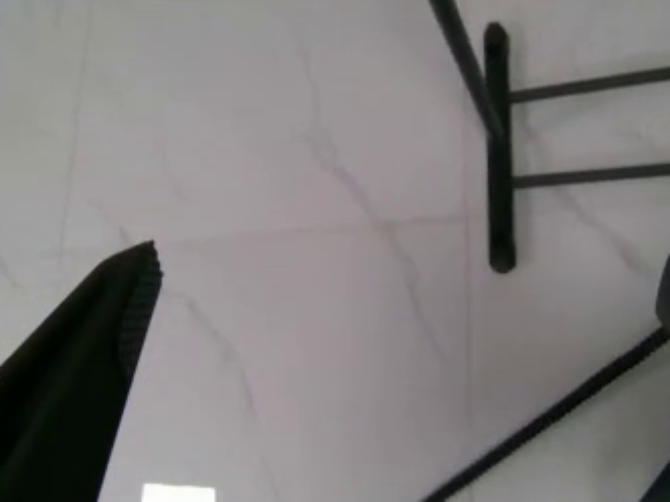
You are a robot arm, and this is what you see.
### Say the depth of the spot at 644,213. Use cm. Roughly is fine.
roughly 93 cm

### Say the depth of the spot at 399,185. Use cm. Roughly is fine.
roughly 108 cm

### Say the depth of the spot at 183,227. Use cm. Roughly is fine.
roughly 121 cm

